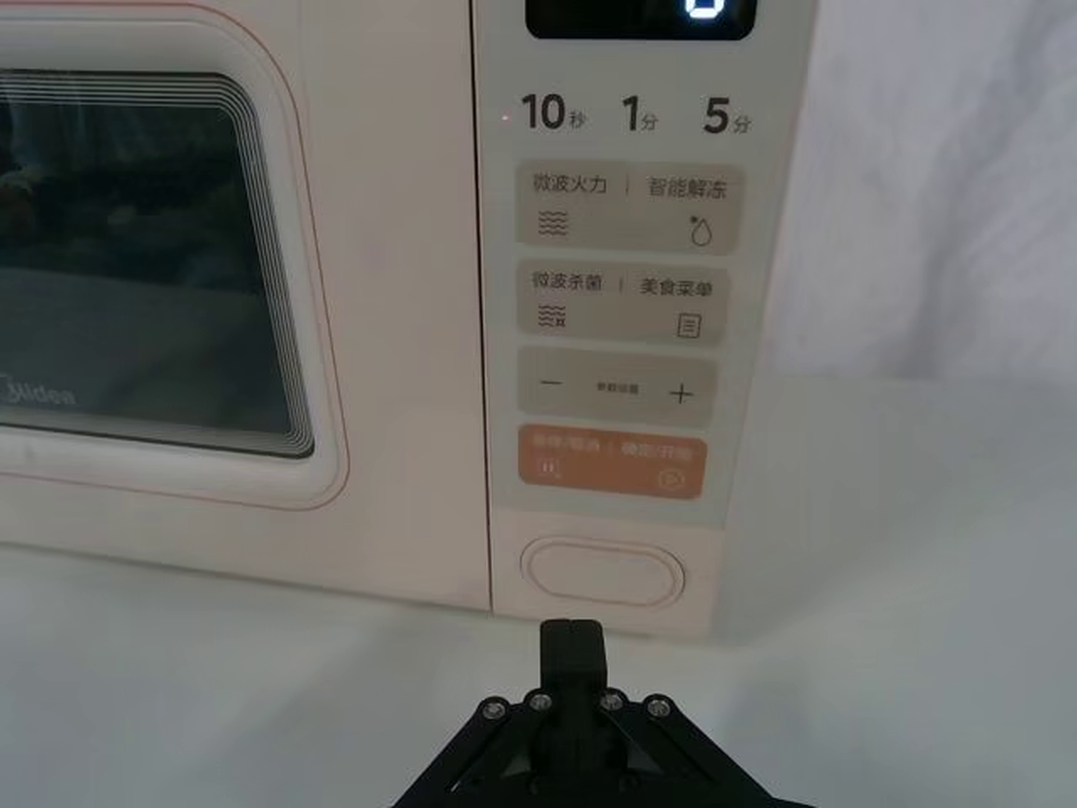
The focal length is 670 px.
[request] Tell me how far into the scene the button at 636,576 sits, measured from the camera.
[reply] Estimated at 230 millimetres.
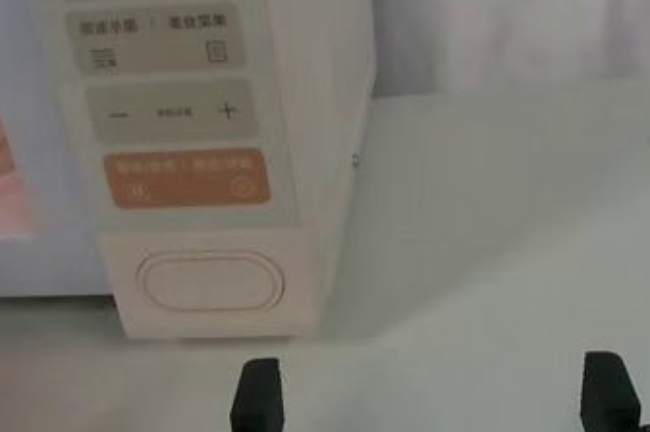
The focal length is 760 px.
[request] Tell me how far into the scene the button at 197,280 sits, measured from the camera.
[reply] Estimated at 291 millimetres.
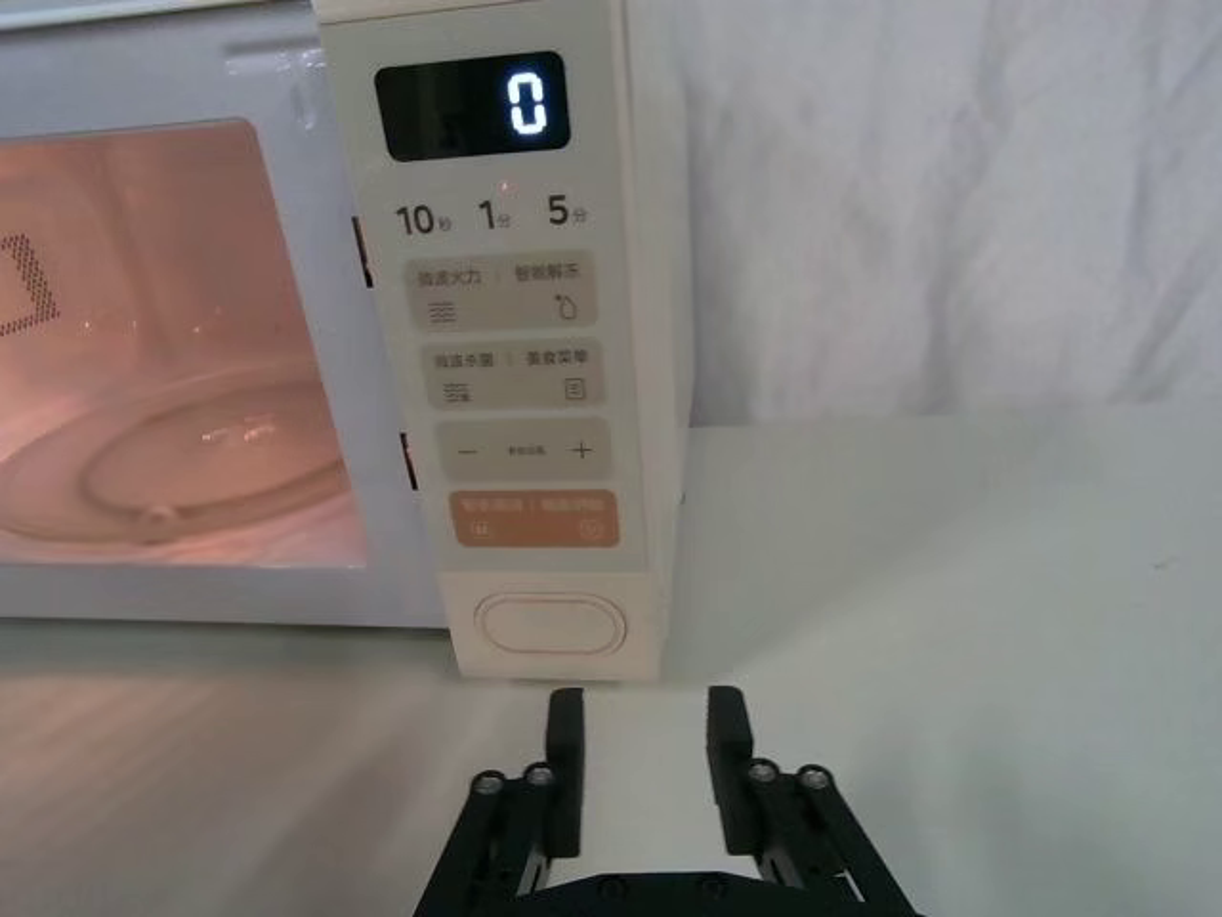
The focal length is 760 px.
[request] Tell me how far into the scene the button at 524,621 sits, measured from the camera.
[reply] Estimated at 281 millimetres.
